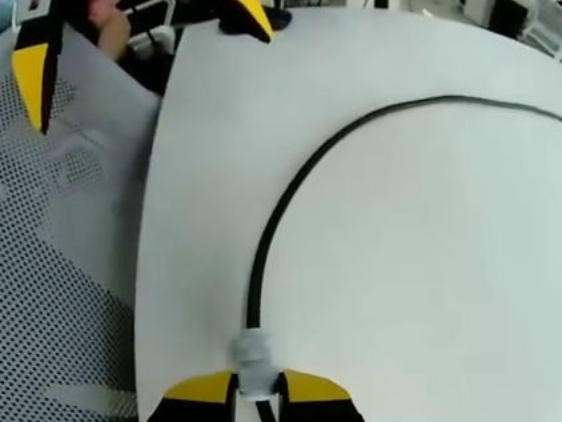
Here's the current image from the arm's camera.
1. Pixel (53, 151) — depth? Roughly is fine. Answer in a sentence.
Its depth is about 15 centimeters.
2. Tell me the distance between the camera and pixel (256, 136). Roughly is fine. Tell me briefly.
About 21 centimeters from the camera.
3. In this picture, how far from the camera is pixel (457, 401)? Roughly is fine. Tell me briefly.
10 centimeters, roughly.
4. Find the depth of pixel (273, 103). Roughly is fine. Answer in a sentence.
It's about 23 centimeters away.
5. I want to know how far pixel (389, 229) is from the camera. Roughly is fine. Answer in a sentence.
It's about 16 centimeters away.
